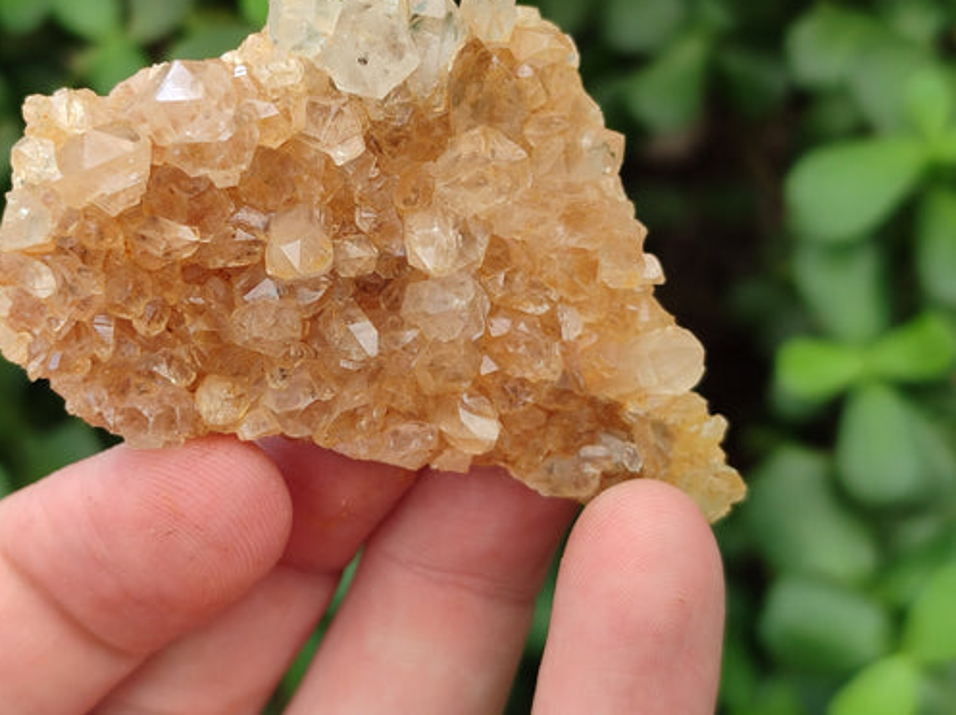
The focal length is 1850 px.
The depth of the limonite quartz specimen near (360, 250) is 18.3 cm.
